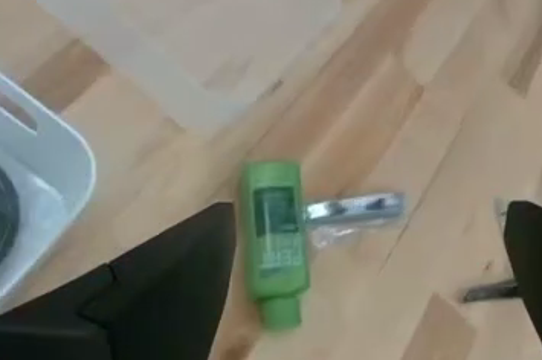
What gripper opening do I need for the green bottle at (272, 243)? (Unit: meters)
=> Just about 0.036 meters.
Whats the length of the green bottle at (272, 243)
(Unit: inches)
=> Somewhere around 3.8 inches.
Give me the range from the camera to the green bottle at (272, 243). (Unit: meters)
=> It's about 0.287 meters away.
